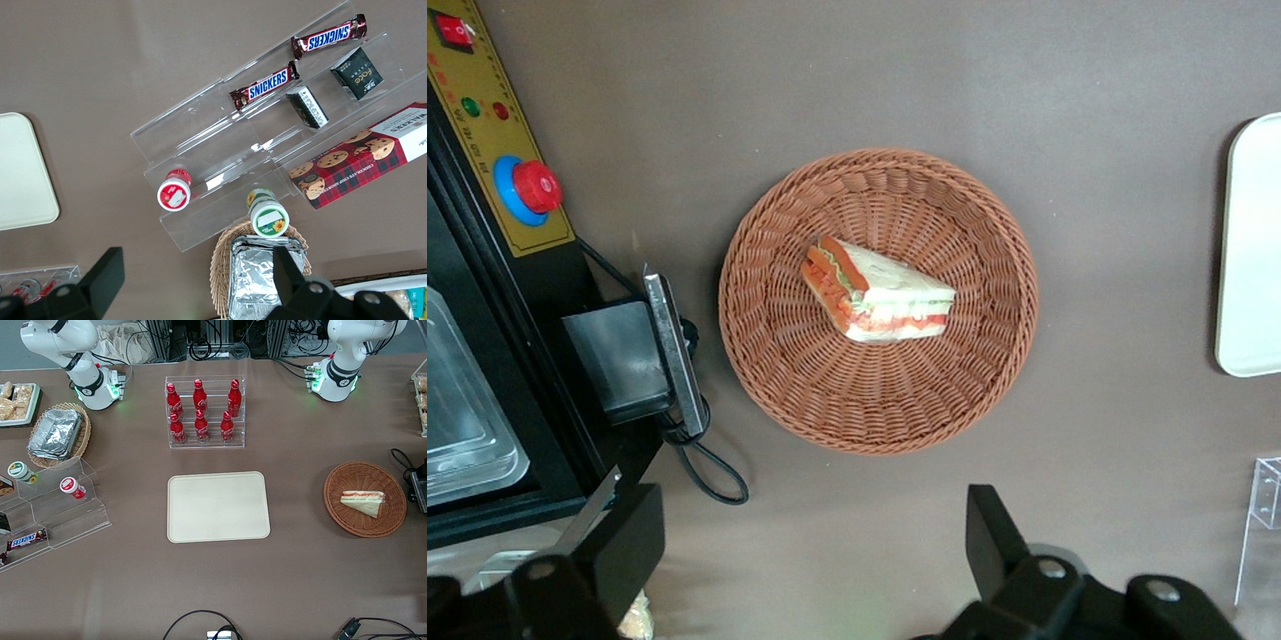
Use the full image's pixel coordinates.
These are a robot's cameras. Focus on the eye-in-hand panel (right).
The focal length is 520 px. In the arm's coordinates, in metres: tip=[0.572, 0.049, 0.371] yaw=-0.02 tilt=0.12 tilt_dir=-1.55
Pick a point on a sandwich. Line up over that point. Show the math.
Sandwich: pixel (882, 295)
Going straight down, the gripper lands at: (838, 300)
Error right in the image ≈ 0.034 m
Error up in the image ≈ 0.007 m
Image right, in the arm's axes = (cos(yaw), sin(yaw)) = (cos(-0.02), sin(-0.02)) = (1.000, -0.020)
Image up, in the arm's axes = (-sin(yaw), cos(yaw)) = (0.020, 1.000)
Move = error right · image right + error up · image up = 0.034 · (1.000, -0.020) + 0.007 · (0.020, 1.000) = (0.034, 0.006) m
Goal = tip + move = (0.572, 0.049) + (0.034, 0.006) = (0.606, 0.055) m
Distance to move = √(0.034² + 0.006²) = 0.035 m
Lined up already (within 0.02 m)? 0.035 ≥ 0.02, so no
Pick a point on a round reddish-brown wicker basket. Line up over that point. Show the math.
Round reddish-brown wicker basket: pixel (760, 362)
Going straight down, the gripper lands at: (838, 300)
Error right in the image ≈ -0.079 m
Error up in the image ≈ -0.081 m
Image right, in the arm's axes = (cos(yaw), sin(yaw)) = (cos(-0.02), sin(-0.02)) = (1.000, -0.020)
Image up, in the arm's axes = (-sin(yaw), cos(yaw)) = (0.020, 1.000)
Move = error right · image right + error up · image up = -0.079 · (1.000, -0.020) + (-0.081) · (0.020, 1.000) = (-0.081, -0.079) m
Goal = tip + move = (0.572, 0.049) + (-0.081, -0.079) = (0.491, -0.030) m
Distance to move = √((-0.081)² + (-0.079)²) = 0.113 m
Lined up already (within 0.02 m)? 0.113 ≥ 0.02, so no
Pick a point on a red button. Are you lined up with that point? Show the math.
Red button: pixel (525, 188)
Going straight down, the gripper lands at: (838, 300)
Error right in the image ≈ -0.245 m
Error up in the image ≈ 0.089 m
Image right, in the arm's axes = (cos(yaw), sin(yaw)) = (cos(-0.02), sin(-0.02)) = (1.000, -0.020)
Image up, in the arm's axes = (-sin(yaw), cos(yaw)) = (0.020, 1.000)
Move = error right · image right + error up · image up = -0.245 · (1.000, -0.020) + 0.089 · (0.020, 1.000) = (-0.243, 0.094) m
Goal = tip + move = (0.572, 0.049) + (-0.243, 0.094) = (0.329, 0.143) m
Distance to move = √((-0.243)² + 0.094²) = 0.261 m
Lined up (within 0.02 m)? 0.261 ≥ 0.02, so no
